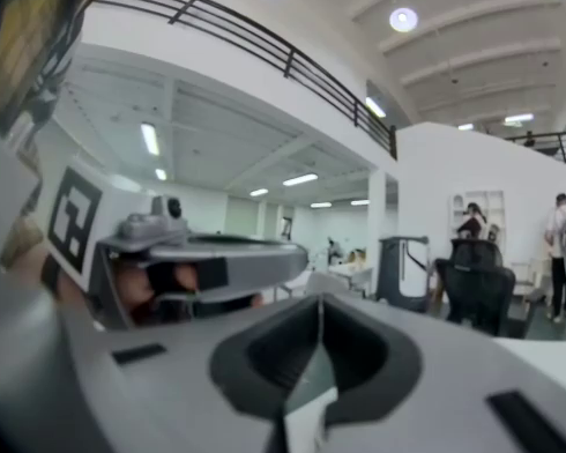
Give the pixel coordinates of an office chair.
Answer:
(479,280)

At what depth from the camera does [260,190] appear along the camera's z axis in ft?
19.98

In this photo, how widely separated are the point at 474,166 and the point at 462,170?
0.23 m

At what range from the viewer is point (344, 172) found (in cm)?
396.9

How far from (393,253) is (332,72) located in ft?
11.12

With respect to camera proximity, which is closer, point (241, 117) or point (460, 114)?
point (241, 117)

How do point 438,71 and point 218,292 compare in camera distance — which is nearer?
point 218,292

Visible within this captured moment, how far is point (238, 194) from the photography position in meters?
6.92

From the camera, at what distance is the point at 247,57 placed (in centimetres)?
150.5

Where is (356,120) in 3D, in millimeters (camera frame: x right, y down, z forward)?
(1254, -1906, 2581)

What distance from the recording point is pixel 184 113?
2.26m

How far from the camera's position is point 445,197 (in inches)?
88.41

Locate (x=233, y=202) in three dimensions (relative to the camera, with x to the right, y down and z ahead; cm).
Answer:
(-200.0, -93.4, 704.4)

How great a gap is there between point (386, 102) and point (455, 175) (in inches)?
115.11

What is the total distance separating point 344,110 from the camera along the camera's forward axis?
253.9cm

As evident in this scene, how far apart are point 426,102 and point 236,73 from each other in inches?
247.12

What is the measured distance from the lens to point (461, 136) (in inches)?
75.56

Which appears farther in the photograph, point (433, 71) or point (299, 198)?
point (299, 198)
